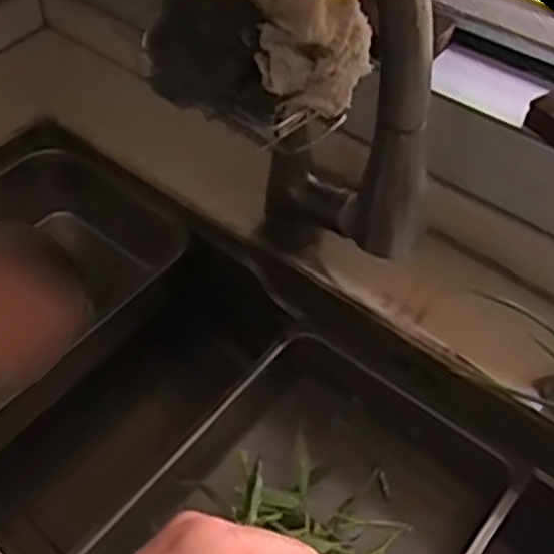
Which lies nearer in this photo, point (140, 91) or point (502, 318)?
point (502, 318)

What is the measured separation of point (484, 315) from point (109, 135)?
494 millimetres

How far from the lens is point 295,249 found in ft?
2.516

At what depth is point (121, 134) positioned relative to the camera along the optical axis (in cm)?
92.7

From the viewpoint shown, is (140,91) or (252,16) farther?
(140,91)

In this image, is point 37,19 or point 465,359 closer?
point 465,359

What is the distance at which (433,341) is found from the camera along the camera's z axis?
0.692m

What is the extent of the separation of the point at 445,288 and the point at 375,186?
11.42 inches

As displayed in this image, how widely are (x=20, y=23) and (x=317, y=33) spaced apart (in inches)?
24.33

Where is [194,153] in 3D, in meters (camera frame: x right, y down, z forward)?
(-0.104, -0.157, 0.961)

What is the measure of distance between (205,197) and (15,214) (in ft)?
0.784

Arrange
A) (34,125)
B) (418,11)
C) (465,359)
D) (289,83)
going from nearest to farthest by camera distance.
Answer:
(418,11)
(289,83)
(465,359)
(34,125)

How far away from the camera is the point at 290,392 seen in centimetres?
81.6

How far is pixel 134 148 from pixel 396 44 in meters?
0.590

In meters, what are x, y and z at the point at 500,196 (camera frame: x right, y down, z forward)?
(0.199, -0.072, 0.696)

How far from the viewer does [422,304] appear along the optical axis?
715 mm

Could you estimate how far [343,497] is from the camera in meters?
0.716

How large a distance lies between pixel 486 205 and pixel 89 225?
49.7 centimetres

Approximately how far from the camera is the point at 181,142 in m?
0.954

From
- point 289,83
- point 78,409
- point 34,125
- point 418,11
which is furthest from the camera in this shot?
point 34,125

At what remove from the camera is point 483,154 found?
686 mm

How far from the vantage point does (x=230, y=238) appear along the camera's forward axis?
847mm

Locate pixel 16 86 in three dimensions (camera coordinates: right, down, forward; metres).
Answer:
(-0.315, -0.230, 0.895)
